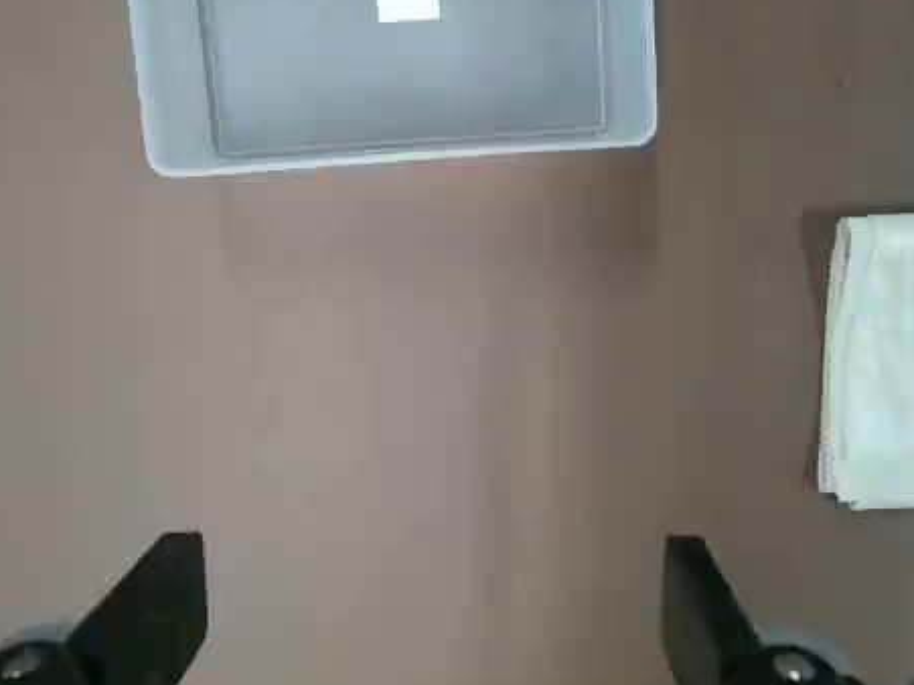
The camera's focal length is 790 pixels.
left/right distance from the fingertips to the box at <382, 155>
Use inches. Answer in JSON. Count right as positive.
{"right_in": -2.4}
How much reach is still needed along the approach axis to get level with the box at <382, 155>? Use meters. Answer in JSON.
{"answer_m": 0.364}
